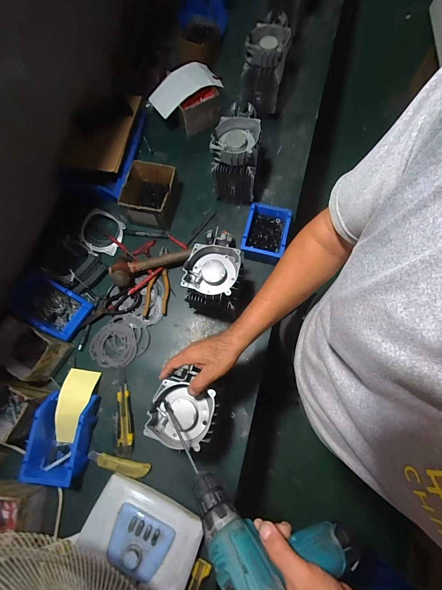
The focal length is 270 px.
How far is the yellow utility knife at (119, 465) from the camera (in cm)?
62.8
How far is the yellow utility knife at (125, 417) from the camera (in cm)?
66.5
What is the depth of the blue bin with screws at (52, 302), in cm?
71.8
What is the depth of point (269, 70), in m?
0.764
